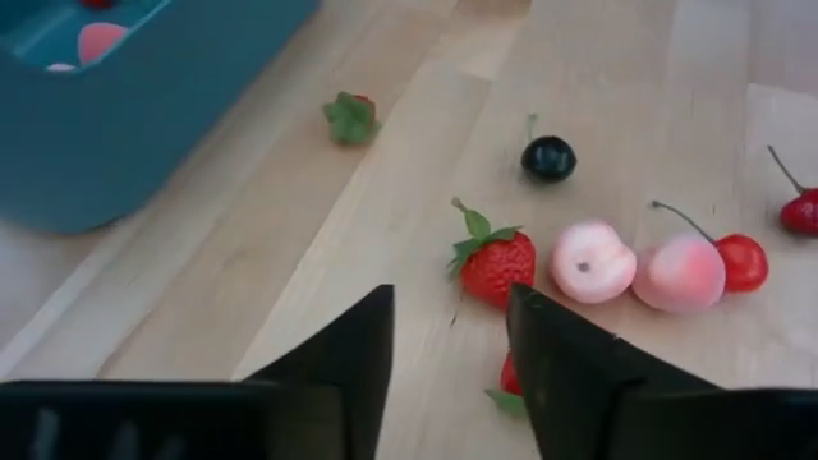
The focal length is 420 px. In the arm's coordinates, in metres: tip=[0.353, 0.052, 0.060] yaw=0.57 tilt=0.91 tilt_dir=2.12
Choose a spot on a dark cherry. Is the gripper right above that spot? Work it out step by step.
Dark cherry: pixel (548, 159)
Going straight down, the gripper lands at: (436, 371)
Error right in the image ≈ 0.056 m
Error up in the image ≈ 0.093 m
Image right, in the arm's axes = (cos(yaw), sin(yaw)) = (cos(0.57), sin(0.57)) = (0.842, 0.540)
Image up, in the arm's axes = (-sin(yaw), cos(yaw)) = (-0.540, 0.842)
Move = error right × image right + error up × image up = 0.056 × (0.842, 0.540) + 0.093 × (-0.540, 0.842) = (-0.003, 0.109) m
Goal = tip + move = (0.353, 0.052) + (-0.003, 0.109) = (0.350, 0.161) m
Length of the move = √((-0.003)² + 0.109²) = 0.109 m
Lined up (within 0.02 m)? 0.109 ≥ 0.02, so no
